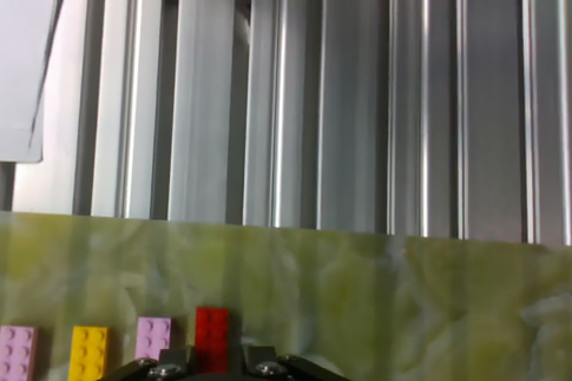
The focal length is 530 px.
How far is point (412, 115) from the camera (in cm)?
29.3
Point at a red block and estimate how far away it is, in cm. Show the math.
Position in the image: (210, 340)
Edges: (195, 339), (226, 340)
Size in the image = sqrt((226 - 195)^2 + (340 - 339)^2) = 31 px
Real size: about 1.6 cm
Distance from the camera = focal length * real size / size in the image = 530 * 1.6 / 31 = 27.4 cm
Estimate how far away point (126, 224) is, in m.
0.28
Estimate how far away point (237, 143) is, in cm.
28.6
